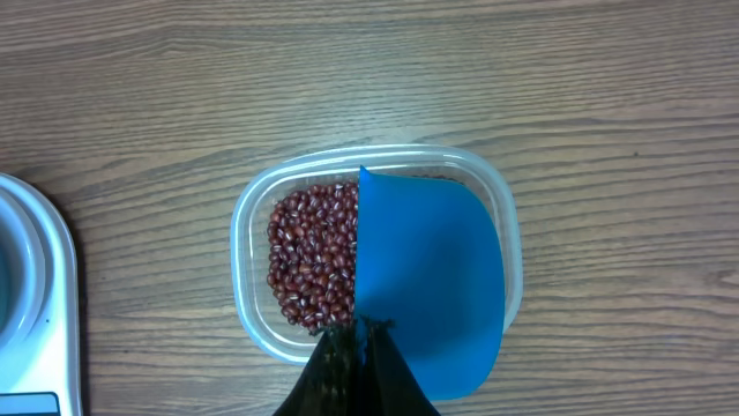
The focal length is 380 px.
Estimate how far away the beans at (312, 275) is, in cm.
22.5
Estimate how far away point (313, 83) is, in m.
0.284
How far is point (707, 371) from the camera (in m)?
0.264
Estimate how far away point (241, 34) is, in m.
0.288
